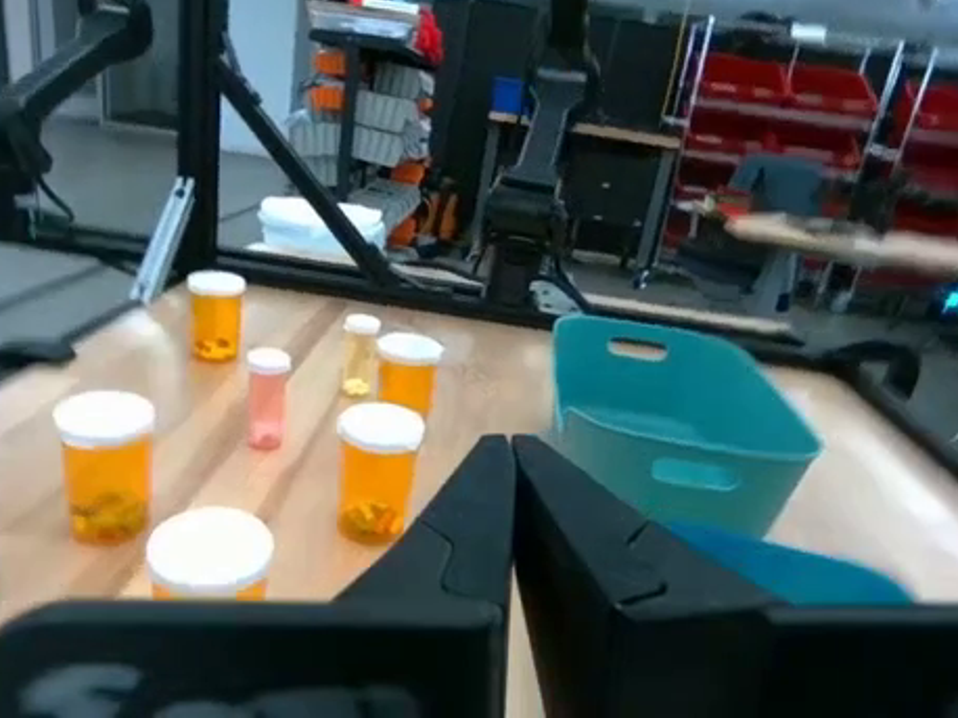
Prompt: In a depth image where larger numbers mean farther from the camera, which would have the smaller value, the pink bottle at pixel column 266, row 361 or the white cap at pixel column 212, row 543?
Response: the white cap

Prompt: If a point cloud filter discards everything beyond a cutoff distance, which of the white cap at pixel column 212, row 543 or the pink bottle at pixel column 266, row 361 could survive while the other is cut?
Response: the white cap

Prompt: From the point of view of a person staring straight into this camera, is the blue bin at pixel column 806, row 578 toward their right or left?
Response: left

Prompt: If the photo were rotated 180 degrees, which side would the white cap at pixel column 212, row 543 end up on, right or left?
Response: right

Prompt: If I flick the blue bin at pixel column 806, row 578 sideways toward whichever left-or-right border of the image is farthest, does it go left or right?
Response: left

